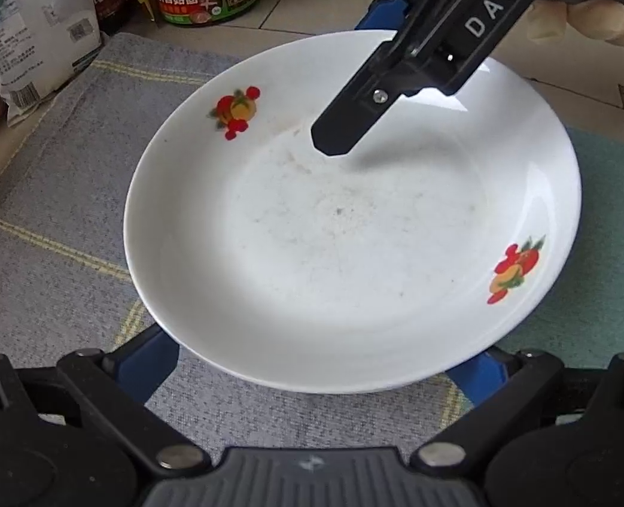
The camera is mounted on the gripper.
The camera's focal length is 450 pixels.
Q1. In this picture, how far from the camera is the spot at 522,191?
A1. Maybe 15.5 cm.

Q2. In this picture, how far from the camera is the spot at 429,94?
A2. Maybe 19.2 cm.

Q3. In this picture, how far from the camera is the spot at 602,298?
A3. Maybe 20.2 cm.

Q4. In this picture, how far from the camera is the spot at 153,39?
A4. Maybe 32.7 cm.

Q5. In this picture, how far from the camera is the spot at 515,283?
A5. Maybe 13.1 cm.

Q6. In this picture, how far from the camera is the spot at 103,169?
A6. Maybe 25.9 cm.

